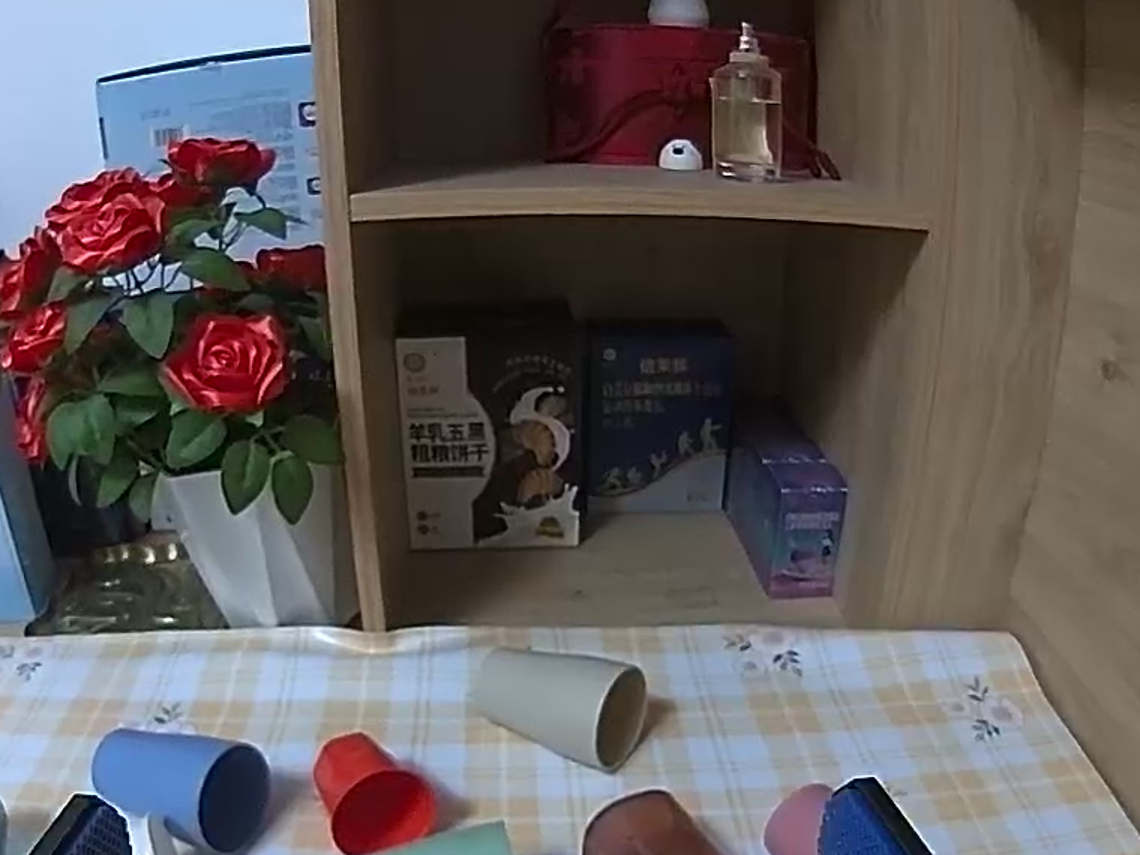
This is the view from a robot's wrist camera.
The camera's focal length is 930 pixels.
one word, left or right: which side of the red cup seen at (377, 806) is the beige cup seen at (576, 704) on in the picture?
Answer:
right
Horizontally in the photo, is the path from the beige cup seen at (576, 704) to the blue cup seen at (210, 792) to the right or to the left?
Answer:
left
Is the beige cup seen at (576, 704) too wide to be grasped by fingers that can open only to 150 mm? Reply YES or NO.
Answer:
NO
